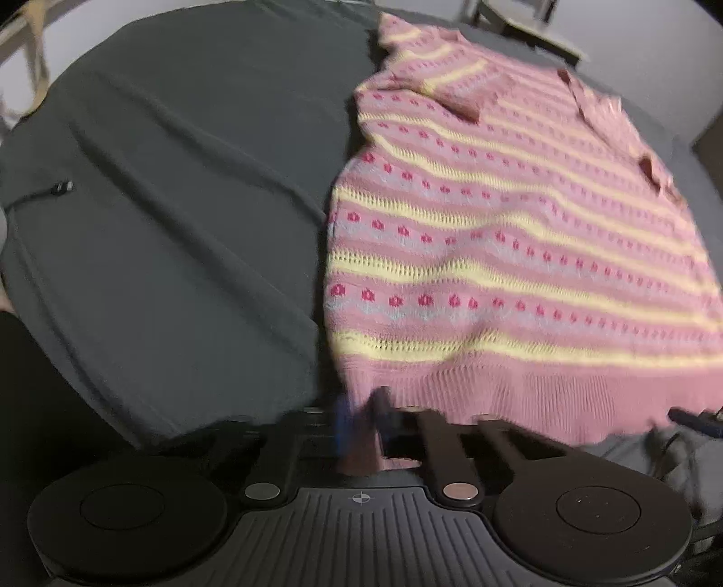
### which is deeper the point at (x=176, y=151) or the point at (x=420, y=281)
The point at (x=176, y=151).

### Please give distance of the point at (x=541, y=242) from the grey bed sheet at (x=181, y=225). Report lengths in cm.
24.2 cm.

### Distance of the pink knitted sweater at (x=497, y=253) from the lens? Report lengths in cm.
19.8 cm.

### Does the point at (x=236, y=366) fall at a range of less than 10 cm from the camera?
No.

